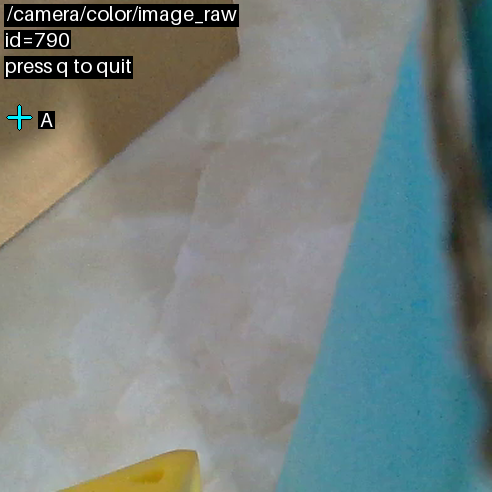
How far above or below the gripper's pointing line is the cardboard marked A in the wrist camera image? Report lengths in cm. Up by 5.7cm.
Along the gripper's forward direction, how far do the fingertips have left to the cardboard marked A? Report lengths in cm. 7.6cm.
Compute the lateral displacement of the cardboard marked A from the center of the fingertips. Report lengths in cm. Left by 6.9cm.
